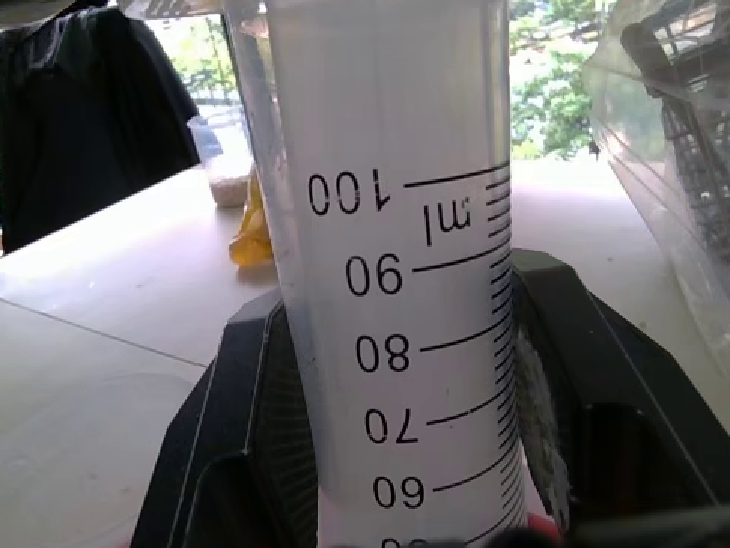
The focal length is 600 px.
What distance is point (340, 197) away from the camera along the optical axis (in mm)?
71

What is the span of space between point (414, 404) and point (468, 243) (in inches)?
0.88

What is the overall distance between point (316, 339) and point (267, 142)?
26 millimetres

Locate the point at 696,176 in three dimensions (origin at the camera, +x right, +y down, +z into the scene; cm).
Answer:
(16.5, -4.9, 30.3)

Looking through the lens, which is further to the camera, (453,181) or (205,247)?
(205,247)

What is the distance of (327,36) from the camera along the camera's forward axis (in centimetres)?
6.7

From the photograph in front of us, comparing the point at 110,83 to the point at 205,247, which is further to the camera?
the point at 110,83

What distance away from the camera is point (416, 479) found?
0.083 m

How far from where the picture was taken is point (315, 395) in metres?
0.082

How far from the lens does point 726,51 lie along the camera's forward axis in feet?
0.940

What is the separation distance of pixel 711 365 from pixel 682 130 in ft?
0.389

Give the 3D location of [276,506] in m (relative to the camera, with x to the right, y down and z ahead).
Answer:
(-0.010, 0.025, 0.064)

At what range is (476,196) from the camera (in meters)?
0.074

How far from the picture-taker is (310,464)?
0.083 meters

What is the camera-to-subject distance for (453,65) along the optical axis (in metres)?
0.070

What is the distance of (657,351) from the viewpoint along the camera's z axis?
0.068 metres

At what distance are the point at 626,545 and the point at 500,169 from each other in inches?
1.73

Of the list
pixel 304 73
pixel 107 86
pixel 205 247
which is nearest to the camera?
pixel 304 73

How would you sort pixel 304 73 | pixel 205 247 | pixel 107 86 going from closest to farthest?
pixel 304 73 → pixel 205 247 → pixel 107 86

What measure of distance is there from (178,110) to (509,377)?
0.994 metres

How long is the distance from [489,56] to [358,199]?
2.4cm

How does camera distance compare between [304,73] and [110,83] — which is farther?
[110,83]

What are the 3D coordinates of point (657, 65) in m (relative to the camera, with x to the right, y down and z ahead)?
(0.150, -0.107, 0.311)
